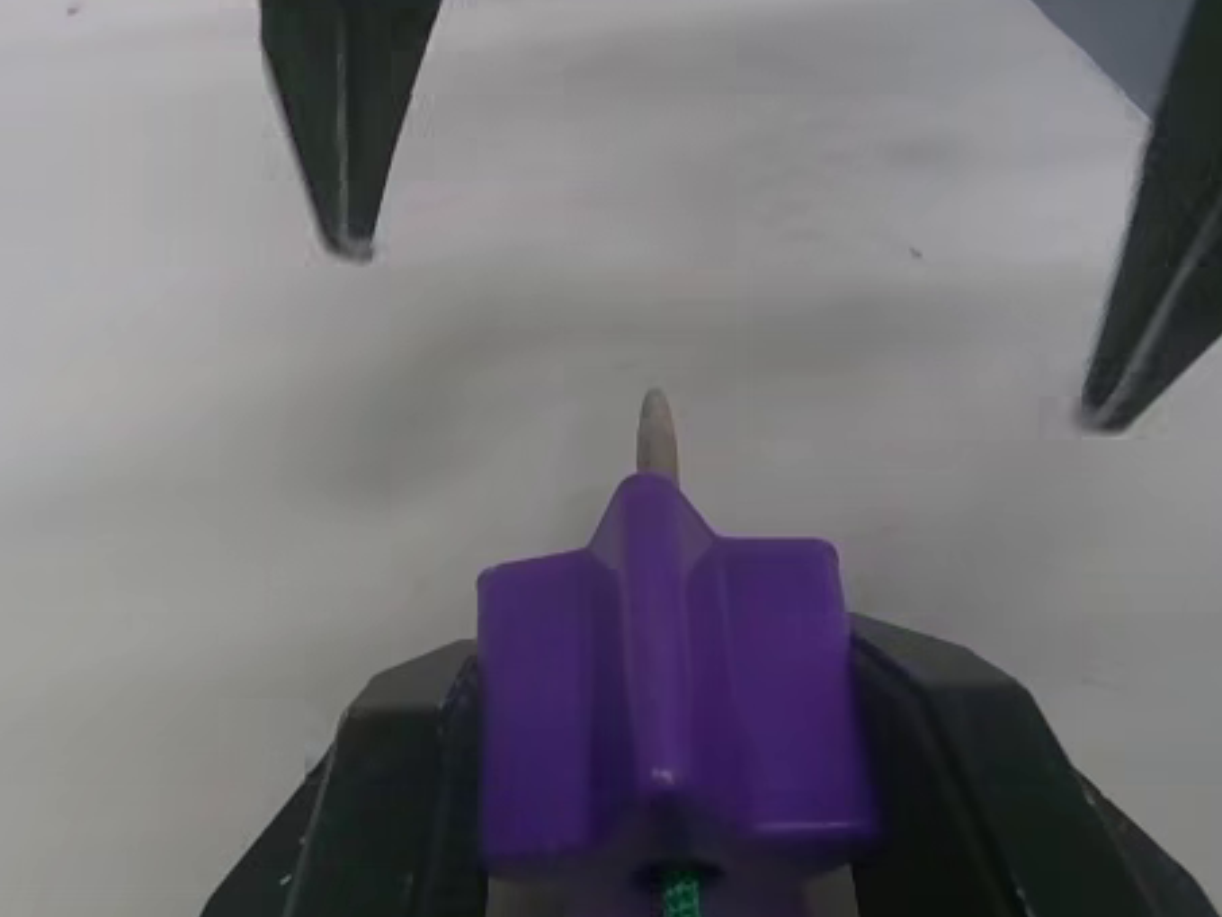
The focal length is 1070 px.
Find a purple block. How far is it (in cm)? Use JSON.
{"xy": [662, 662], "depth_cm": 7.8}
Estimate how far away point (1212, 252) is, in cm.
7.9
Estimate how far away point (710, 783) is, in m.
0.074
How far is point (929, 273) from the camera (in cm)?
15.7
